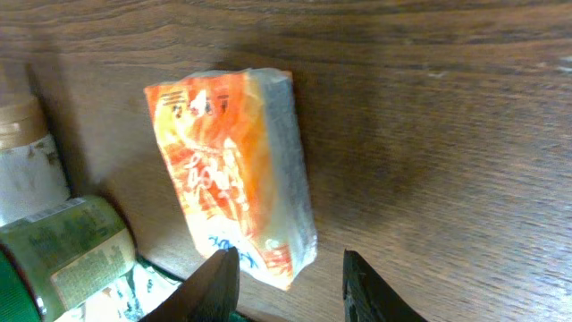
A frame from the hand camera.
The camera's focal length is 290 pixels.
**Should a person facing the camera turn left to look at the barcode at x=76, y=201?**
no

**Coming at the barcode at x=76, y=201 from the side nearest the gripper: is that from the left or right in the image?**
right

